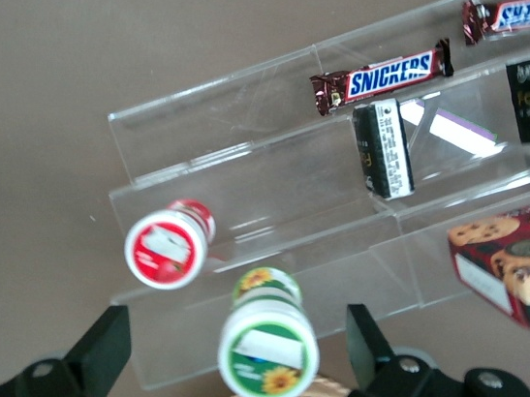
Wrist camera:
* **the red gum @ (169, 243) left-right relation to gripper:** Left.
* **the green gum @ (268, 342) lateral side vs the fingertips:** Right.
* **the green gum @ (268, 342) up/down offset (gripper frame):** 4 centimeters down.
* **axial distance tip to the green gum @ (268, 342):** 4 centimeters.
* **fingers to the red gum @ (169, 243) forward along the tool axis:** 11 centimeters.
